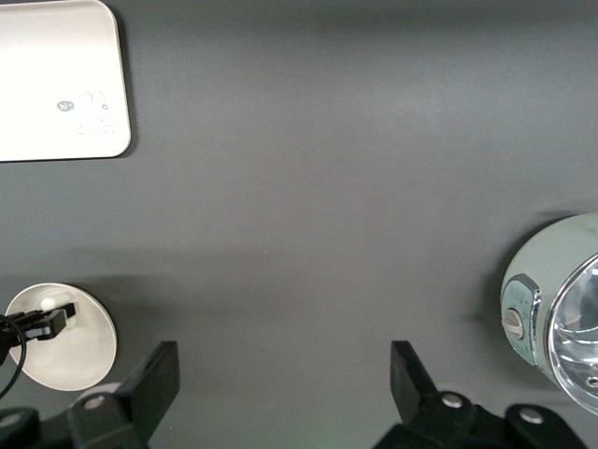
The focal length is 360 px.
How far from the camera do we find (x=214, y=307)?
0.604 m

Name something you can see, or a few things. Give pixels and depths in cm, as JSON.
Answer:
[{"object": "plate", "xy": [84, 352], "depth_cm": 63.7}, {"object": "tray", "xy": [57, 84], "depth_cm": 54.7}]

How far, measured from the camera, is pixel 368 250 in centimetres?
56.2

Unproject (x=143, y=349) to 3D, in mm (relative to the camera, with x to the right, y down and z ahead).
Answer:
(-278, 217, 632)

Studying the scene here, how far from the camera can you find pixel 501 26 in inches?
19.06

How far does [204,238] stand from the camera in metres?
0.581

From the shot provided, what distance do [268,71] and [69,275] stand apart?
0.476 meters

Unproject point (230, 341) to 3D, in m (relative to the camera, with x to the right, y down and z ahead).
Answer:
(-0.121, 0.197, 0.614)

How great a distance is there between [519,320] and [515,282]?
0.168 ft

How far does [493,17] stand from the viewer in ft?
1.584

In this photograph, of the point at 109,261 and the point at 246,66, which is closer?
the point at 246,66

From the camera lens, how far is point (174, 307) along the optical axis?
610 millimetres

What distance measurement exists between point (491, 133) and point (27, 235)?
2.478 feet

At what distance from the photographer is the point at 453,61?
49.8cm

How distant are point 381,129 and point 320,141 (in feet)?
0.298

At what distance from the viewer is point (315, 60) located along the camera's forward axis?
0.512m

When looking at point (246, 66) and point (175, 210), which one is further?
point (175, 210)

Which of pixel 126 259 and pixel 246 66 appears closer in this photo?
pixel 246 66
